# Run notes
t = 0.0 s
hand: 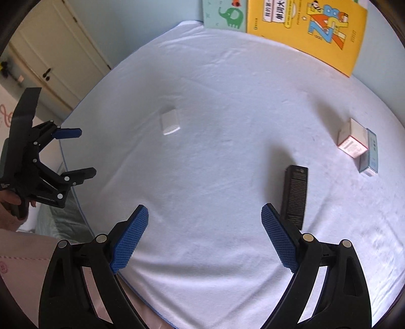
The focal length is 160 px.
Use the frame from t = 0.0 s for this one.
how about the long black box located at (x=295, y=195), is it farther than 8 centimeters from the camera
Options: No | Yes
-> Yes
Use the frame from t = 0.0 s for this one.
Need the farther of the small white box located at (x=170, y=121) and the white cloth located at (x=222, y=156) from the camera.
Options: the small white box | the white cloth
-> the small white box
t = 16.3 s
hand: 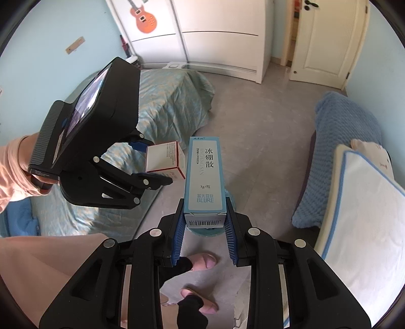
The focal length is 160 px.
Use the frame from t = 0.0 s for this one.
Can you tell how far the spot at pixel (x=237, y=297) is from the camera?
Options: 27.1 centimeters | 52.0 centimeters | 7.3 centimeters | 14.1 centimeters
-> 14.1 centimeters
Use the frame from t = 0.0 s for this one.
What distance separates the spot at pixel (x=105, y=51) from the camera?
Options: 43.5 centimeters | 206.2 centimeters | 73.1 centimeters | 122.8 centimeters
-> 122.8 centimeters
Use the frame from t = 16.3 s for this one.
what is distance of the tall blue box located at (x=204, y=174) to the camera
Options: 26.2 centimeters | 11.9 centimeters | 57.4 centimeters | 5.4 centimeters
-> 11.9 centimeters
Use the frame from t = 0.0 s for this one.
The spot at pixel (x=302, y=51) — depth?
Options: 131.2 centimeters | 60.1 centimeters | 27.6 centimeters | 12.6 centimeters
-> 27.6 centimeters
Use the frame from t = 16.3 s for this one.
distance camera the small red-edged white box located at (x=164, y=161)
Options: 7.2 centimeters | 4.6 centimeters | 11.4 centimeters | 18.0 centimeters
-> 18.0 centimeters
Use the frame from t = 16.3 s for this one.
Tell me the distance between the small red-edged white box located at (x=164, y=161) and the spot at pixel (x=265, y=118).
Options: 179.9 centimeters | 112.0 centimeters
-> 112.0 centimeters
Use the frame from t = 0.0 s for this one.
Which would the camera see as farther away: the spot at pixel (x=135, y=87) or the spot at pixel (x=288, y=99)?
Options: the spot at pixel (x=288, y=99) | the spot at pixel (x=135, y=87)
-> the spot at pixel (x=135, y=87)
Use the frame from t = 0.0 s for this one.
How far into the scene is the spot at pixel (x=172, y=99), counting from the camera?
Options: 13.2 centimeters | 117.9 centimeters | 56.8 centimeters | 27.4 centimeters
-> 27.4 centimeters
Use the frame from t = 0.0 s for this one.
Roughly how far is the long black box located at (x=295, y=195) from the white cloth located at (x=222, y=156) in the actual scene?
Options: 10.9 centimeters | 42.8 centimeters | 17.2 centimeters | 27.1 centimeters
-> 10.9 centimeters
